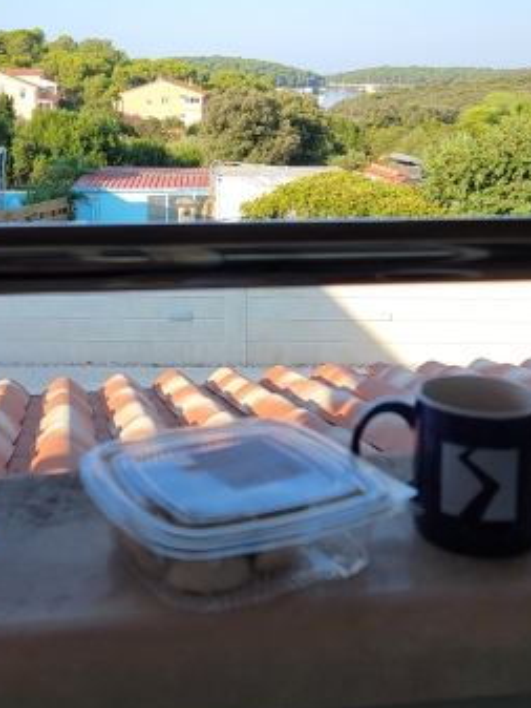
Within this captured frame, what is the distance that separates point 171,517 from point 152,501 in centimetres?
2

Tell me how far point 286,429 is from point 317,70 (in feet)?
135

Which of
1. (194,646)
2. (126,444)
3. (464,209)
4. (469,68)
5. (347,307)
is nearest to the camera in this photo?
(194,646)

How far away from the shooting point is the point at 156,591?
0.58m

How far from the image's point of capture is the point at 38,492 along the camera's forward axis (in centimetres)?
72

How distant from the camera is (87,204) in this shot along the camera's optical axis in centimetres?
2392

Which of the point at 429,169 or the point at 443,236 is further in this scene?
the point at 429,169

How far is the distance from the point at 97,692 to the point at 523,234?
15.8 inches

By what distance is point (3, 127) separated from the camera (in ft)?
92.6

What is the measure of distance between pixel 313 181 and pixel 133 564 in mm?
9993

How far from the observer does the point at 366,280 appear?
61cm

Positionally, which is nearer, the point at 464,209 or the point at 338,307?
the point at 338,307

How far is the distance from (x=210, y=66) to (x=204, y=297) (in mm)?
37187

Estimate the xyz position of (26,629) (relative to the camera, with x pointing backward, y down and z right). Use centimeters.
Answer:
(-54, 16, -14)

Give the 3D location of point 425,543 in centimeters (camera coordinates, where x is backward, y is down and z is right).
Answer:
(-65, 13, 11)

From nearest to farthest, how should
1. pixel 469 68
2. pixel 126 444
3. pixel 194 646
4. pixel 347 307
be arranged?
pixel 194 646 → pixel 126 444 → pixel 347 307 → pixel 469 68

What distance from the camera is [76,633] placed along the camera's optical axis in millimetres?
542

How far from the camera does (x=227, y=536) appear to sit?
58cm

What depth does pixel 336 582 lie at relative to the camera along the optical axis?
60 cm

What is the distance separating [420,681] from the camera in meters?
0.59

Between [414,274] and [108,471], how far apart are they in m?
0.26

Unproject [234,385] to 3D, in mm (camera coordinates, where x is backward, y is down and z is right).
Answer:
(-3277, 106, -116)

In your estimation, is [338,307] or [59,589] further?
[338,307]
